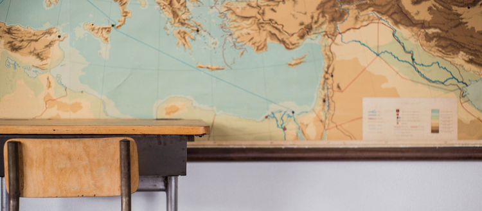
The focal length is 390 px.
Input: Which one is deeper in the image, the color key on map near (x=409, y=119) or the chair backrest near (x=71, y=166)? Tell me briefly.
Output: The color key on map is farther.
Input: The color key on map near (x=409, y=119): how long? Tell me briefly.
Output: 0.39 m end to end.
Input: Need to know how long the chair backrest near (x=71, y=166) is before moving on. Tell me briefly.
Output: Roughly 0.37 m at its longest.
